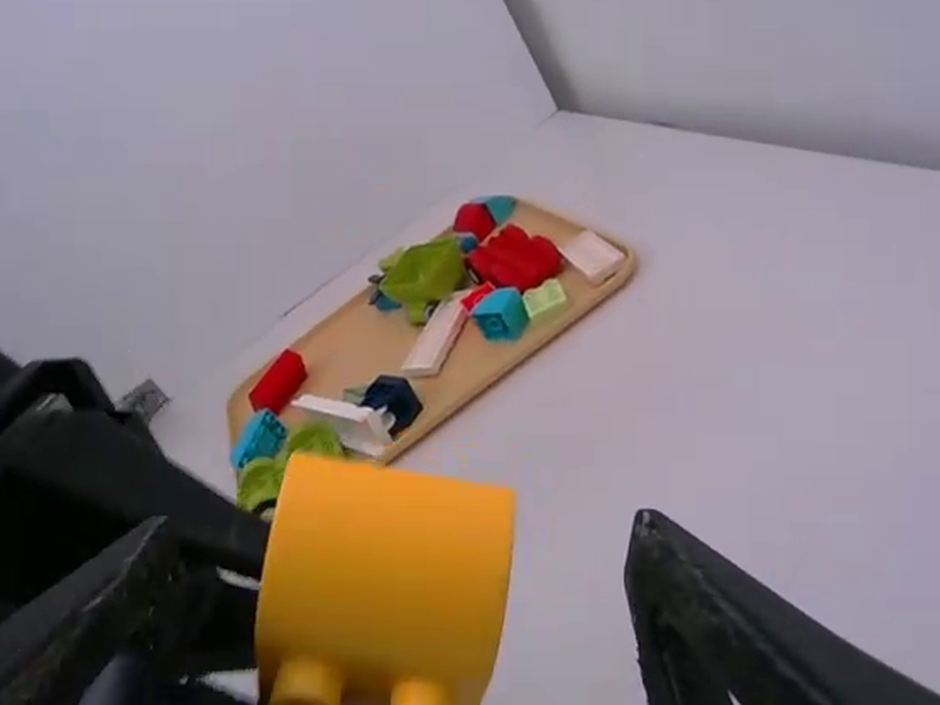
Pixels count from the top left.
what depth is the yellow block at (384, 563) at
Measure in centimetres. No need to be exact.
Somewhere near 8 centimeters.
